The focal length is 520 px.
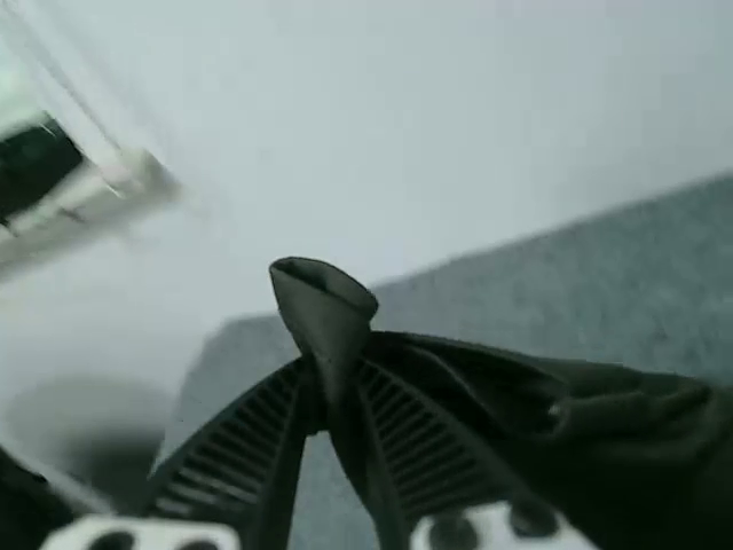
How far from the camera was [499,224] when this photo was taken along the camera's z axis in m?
0.58

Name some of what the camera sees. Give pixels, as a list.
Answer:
- olive shirt [326, 305]

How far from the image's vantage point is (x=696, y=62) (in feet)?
1.50

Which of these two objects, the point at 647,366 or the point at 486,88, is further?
the point at 486,88

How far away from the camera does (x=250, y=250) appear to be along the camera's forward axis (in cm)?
64.2

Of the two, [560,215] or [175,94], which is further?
[560,215]

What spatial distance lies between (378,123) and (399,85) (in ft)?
0.14

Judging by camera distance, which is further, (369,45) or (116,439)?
(116,439)

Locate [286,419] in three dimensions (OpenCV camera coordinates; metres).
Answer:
(-0.016, 0.029, 0.105)

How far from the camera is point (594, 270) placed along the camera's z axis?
50.0 centimetres

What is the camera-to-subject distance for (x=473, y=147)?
1.727 feet

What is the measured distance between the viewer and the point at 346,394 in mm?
125

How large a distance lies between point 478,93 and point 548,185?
0.424ft

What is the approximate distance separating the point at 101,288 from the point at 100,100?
0.28 m

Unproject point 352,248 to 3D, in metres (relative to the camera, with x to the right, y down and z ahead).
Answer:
(-0.015, -0.034, 0.627)

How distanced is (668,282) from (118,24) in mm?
536

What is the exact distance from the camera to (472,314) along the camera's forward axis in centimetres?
53.3

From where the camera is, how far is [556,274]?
0.52 m
